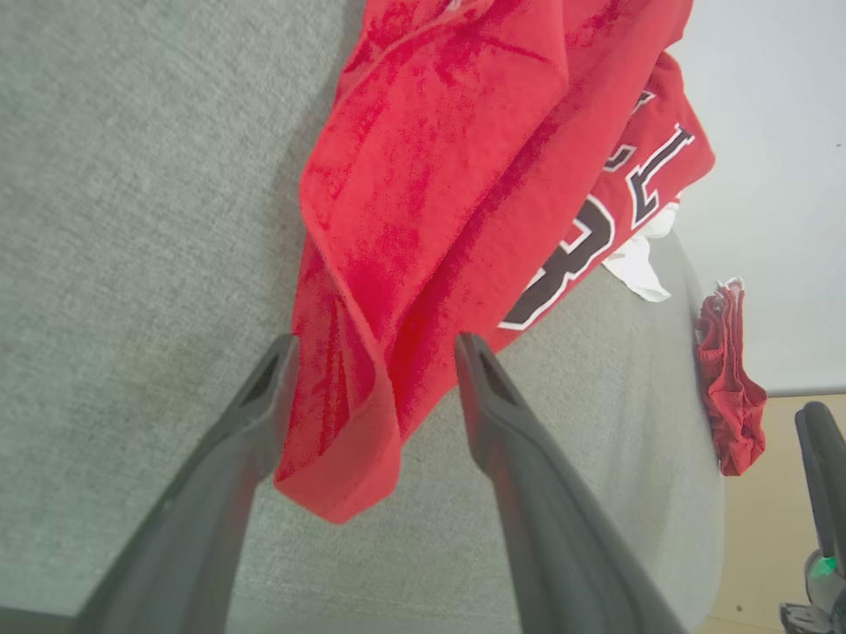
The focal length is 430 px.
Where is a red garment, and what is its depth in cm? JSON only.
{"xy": [733, 393], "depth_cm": 42.2}
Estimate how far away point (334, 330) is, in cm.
13.8
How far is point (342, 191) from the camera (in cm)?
14.2
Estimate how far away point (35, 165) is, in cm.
9.8
